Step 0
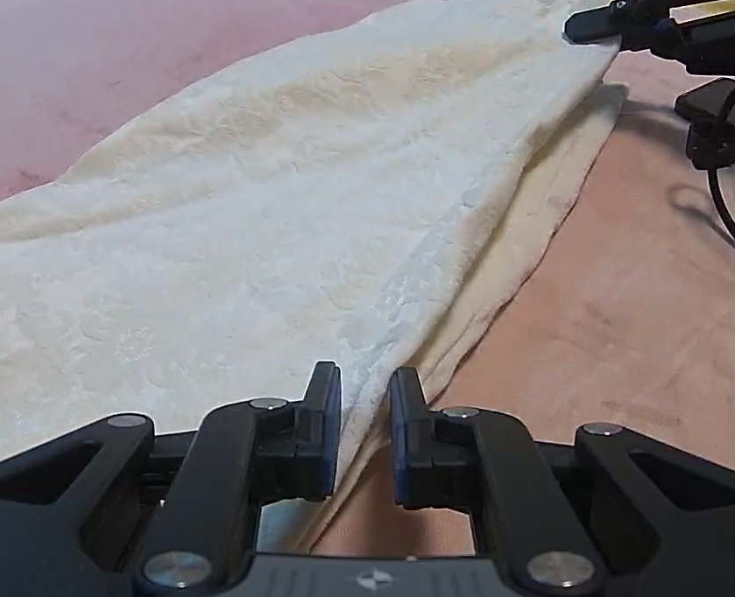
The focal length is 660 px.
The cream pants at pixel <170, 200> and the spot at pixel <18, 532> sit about 0.18m from each other.
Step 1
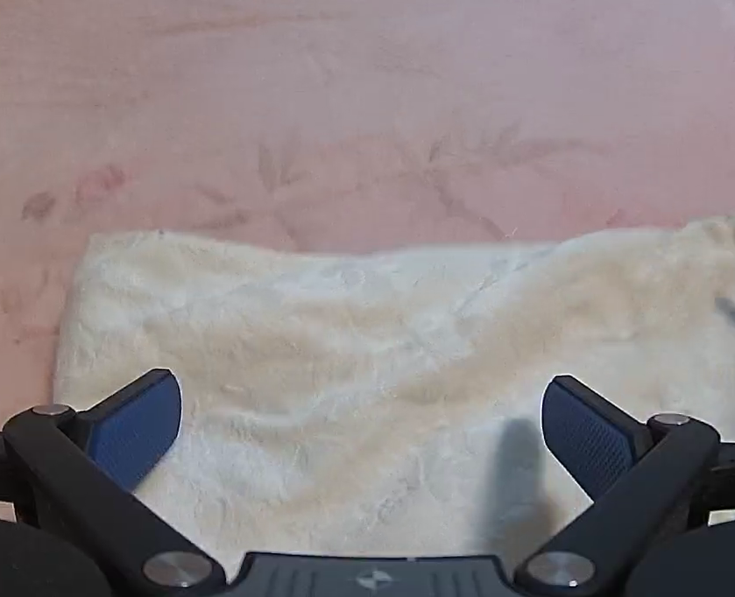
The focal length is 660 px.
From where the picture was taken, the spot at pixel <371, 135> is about 0.31m away.
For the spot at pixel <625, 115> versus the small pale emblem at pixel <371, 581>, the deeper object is the spot at pixel <625, 115>.
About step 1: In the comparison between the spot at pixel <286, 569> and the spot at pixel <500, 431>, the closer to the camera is the spot at pixel <286, 569>.
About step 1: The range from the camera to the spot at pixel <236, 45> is 0.37m.
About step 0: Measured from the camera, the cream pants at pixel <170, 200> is 0.23m away.
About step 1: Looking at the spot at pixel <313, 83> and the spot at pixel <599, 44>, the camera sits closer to the spot at pixel <313, 83>.
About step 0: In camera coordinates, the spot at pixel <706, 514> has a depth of 0.07m.
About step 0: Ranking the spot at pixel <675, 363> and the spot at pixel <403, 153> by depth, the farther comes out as the spot at pixel <403, 153>.
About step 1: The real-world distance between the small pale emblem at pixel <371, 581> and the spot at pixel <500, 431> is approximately 0.11m.
